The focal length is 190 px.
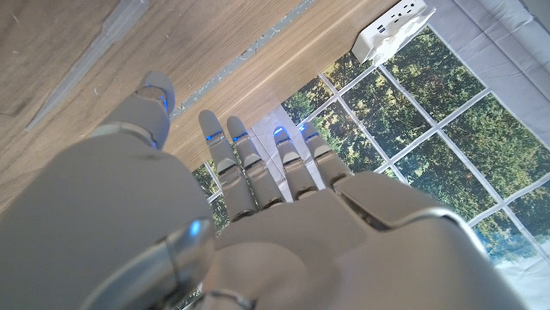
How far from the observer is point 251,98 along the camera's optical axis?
1.257ft

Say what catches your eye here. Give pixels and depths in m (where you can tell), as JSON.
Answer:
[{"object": "clear pipette", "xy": [82, 64]}, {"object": "white power strip", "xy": [395, 21], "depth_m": 0.407}]

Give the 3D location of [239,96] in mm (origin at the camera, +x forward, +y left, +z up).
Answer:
(347, 56, 103)

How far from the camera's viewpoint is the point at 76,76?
0.16m

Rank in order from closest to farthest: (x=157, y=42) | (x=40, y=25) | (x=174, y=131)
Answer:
(x=40, y=25)
(x=157, y=42)
(x=174, y=131)

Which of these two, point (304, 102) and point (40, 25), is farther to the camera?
point (304, 102)

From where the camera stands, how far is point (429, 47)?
457 mm

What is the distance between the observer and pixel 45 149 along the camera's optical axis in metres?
0.20

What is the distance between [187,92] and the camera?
253mm

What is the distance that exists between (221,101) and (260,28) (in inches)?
4.92

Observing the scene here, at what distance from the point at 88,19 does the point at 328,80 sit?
0.47 metres

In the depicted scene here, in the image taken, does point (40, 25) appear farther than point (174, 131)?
No

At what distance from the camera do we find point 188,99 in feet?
0.87

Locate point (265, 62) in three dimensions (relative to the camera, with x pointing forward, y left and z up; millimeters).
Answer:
(304, 7, 140)

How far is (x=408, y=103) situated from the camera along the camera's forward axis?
0.46 m

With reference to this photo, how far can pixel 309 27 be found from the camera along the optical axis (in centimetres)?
29.3

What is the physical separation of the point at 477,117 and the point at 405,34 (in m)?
0.24

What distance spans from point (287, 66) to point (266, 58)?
0.245 ft
